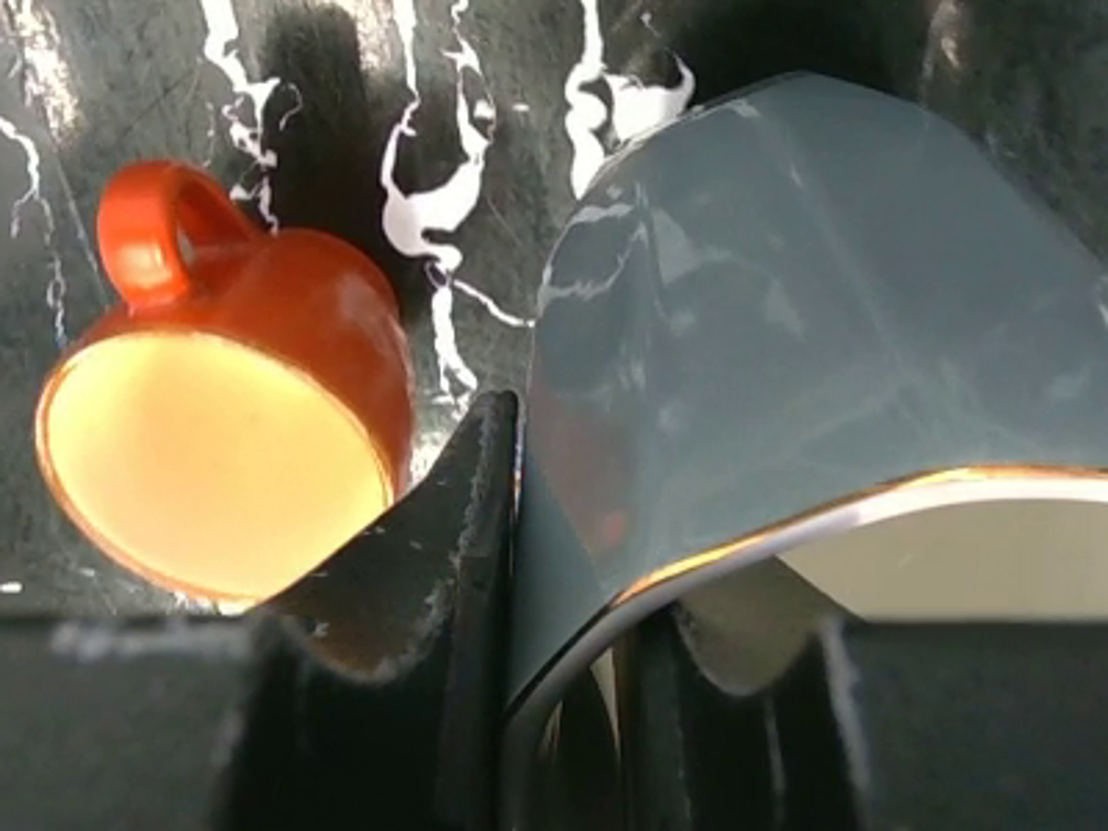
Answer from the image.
For my lab report, what is the width of the orange cup (cm)? Just the number.
5.6
Identify whichever of the blue-grey mug and the orange cup lies farther from the camera.
orange cup
